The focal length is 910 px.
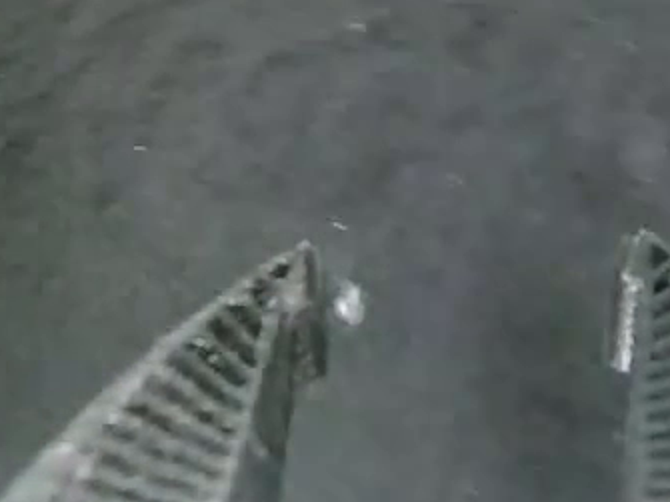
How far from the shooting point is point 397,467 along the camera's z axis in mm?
182

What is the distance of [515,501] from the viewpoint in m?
0.182

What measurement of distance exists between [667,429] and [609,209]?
0.099 meters

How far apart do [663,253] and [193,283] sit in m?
0.095

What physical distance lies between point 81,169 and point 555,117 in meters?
0.099

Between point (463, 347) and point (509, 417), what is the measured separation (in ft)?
0.054

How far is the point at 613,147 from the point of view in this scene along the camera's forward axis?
18.9 centimetres

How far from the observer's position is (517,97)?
190 millimetres

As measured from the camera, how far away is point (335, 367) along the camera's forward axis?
7.23 inches

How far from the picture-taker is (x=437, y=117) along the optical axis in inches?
7.44

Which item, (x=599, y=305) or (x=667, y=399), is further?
(x=599, y=305)

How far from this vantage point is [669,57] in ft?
0.627

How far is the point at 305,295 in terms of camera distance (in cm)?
12.3

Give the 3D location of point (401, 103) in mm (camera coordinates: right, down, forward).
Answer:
(14, -31, 189)

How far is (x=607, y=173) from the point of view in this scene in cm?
18.8

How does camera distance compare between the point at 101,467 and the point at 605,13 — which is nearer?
the point at 101,467

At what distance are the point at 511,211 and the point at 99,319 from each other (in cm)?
8.5

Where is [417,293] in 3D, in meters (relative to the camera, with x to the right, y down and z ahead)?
(0.017, 0.009, 0.185)

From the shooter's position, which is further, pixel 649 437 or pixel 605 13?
pixel 605 13

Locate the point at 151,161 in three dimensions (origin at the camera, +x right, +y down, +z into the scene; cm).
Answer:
(-3.7, -1.8, 18.7)

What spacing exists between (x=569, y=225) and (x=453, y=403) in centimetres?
4.4
